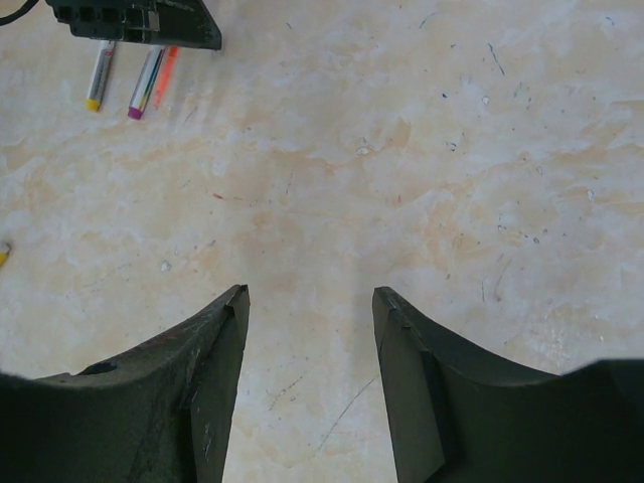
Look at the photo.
Quick one: is the orange pen at (168, 65) leftward of the tool tip?

Yes.

left/right distance from the fingertips to the yellow cap at (93, 105)
Measure in metres.

About 0.192 meters to the left.

Which way should I jog the tool to line it up with the yellow-ended pen at (102, 67), left or right?

It's left for the yellow-ended pen at (102, 67).

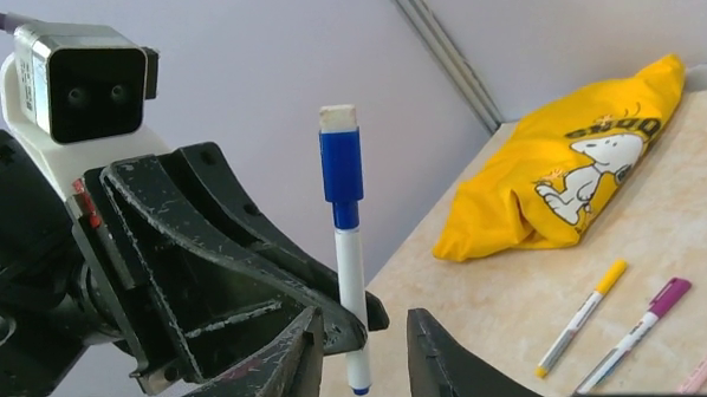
Quick one: is the yellow-capped pen at (618, 267) leftward of the tool tip?

No.

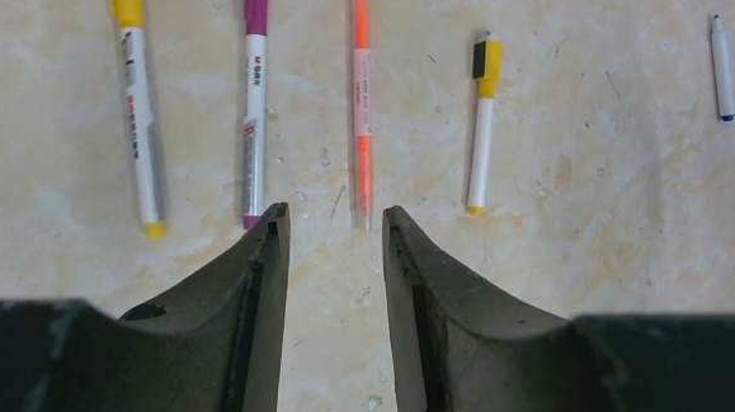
Quick one: is the white pen barrel at (476, 198) leftward of the tool tip?

No.

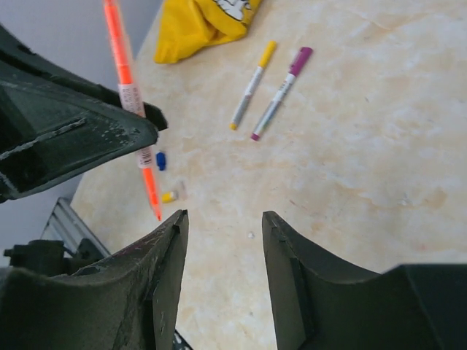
Quick one: is the yellow cap at (271, 47) leftward of the tool tip?

No.

